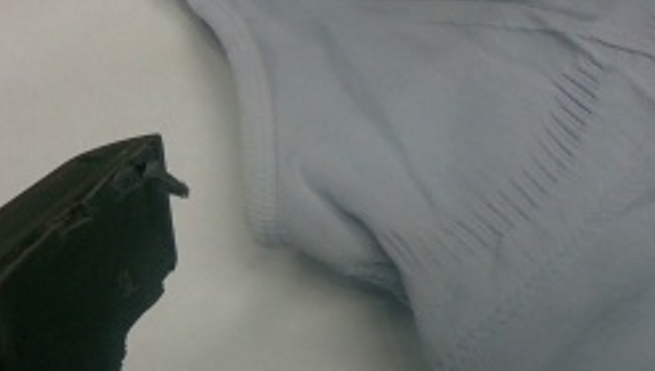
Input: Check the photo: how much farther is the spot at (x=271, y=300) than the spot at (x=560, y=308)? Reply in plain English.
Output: The extra depth of the spot at (x=271, y=300) over the spot at (x=560, y=308) is 46 millimetres.
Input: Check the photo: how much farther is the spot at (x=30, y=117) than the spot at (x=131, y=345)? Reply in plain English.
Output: The extra depth of the spot at (x=30, y=117) over the spot at (x=131, y=345) is 74 millimetres.
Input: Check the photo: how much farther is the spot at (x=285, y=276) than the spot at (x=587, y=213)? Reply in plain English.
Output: The extra depth of the spot at (x=285, y=276) over the spot at (x=587, y=213) is 38 millimetres.
